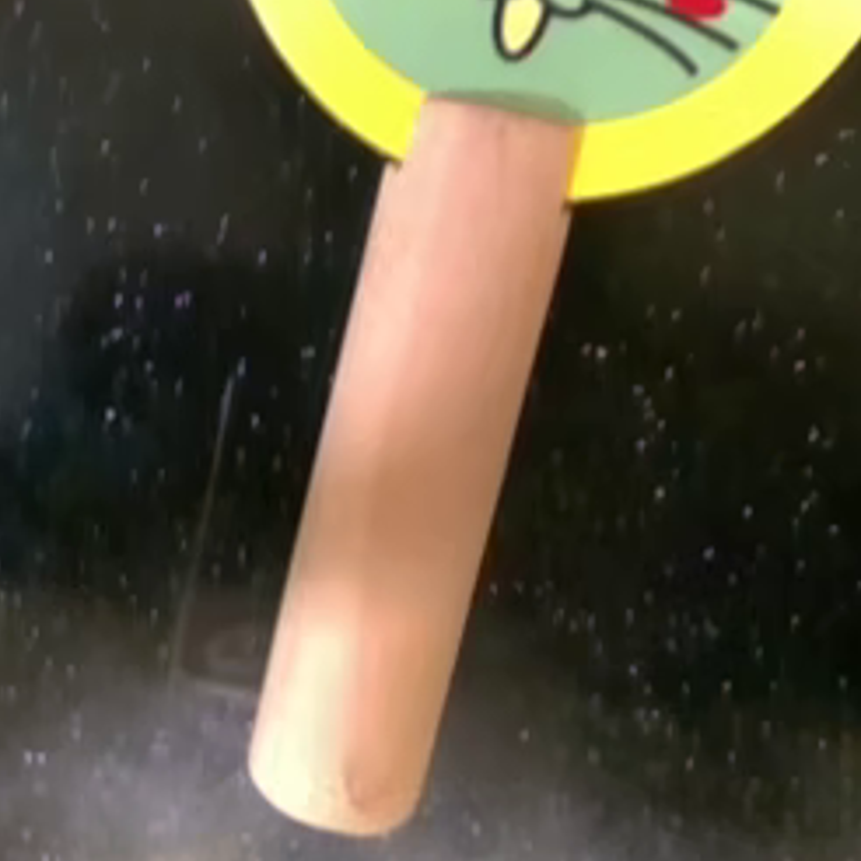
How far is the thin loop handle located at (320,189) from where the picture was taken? I'd need a view that shows the thin loop handle, and this one doesn't.
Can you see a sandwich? No.
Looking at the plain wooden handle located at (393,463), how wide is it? About 14 mm.
